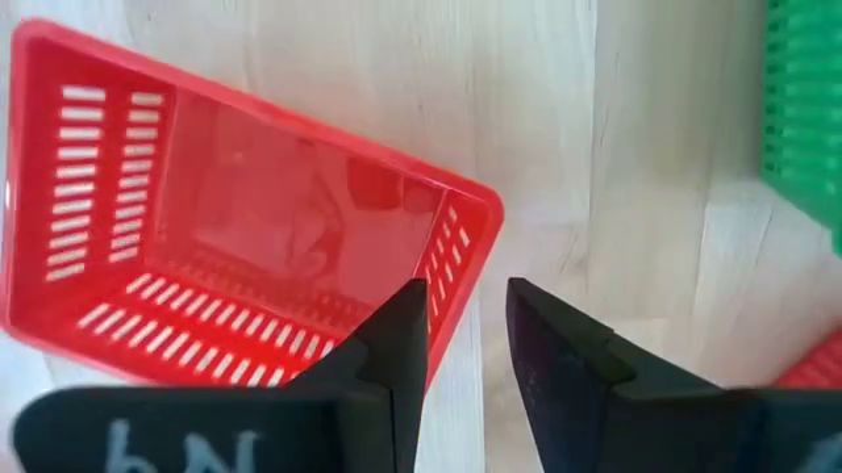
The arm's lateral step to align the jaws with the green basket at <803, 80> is one hundred fifteen millimetres to the right.
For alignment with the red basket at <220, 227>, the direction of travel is left.
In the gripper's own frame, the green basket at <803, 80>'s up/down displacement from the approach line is fifty-five millimetres up.
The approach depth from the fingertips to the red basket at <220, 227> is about seventy-seven millimetres.
